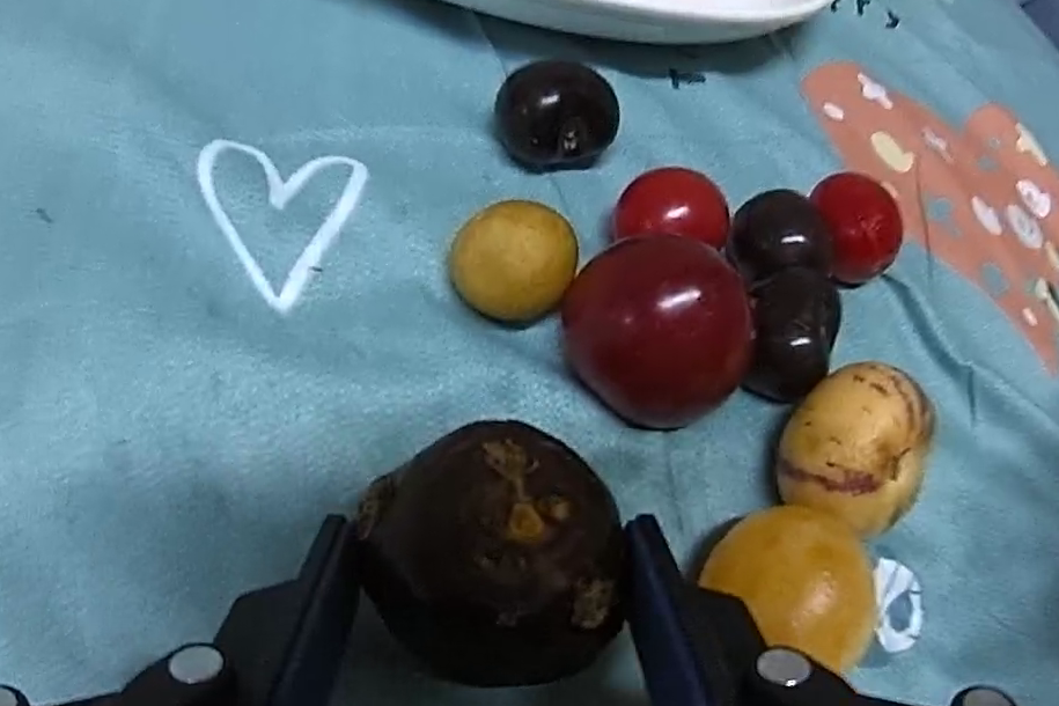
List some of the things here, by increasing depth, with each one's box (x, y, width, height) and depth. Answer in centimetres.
small yellow-brown fruit: [699, 506, 178, 169]; 11.7 cm
small yellow-brown fruit: [775, 362, 160, 176]; 13.1 cm
small yellow-brown fruit: [449, 200, 130, 124]; 14.7 cm
red cherry tomato: [611, 167, 119, 82]; 16.3 cm
red cherry tomato: [810, 172, 94, 113]; 17.4 cm

